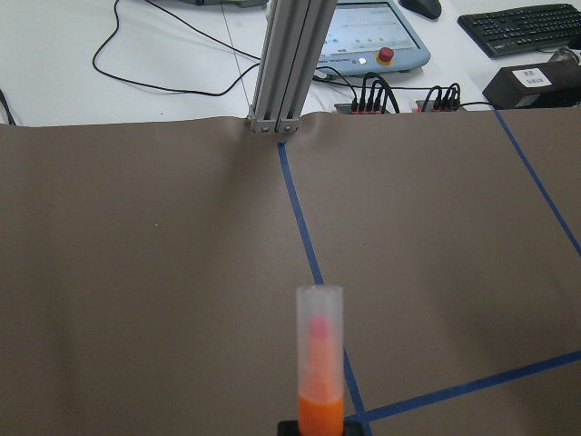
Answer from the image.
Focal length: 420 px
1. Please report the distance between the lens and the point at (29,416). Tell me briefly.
Around 36.4cm.
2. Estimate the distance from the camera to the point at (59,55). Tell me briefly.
Maybe 71.9cm.
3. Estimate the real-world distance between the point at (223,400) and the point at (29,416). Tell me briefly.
~16.8cm
